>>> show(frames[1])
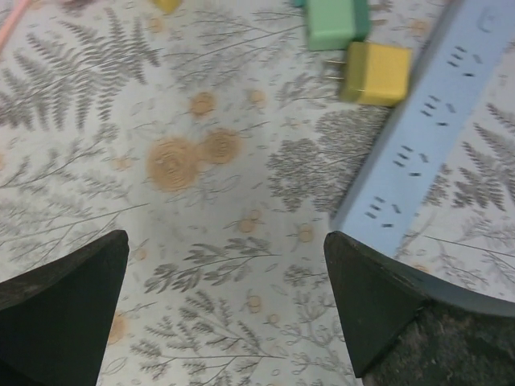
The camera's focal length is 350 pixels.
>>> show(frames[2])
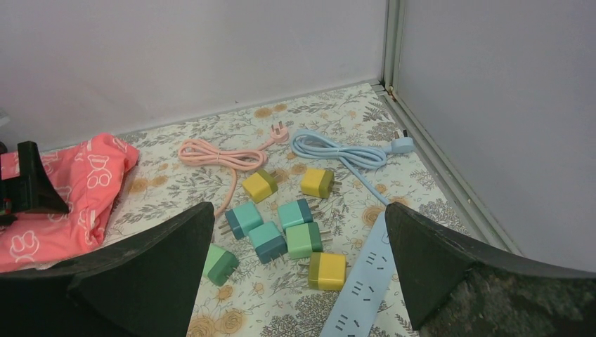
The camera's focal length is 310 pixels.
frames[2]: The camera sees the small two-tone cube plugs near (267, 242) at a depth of 408 millimeters.
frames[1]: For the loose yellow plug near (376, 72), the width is 48 millimeters.
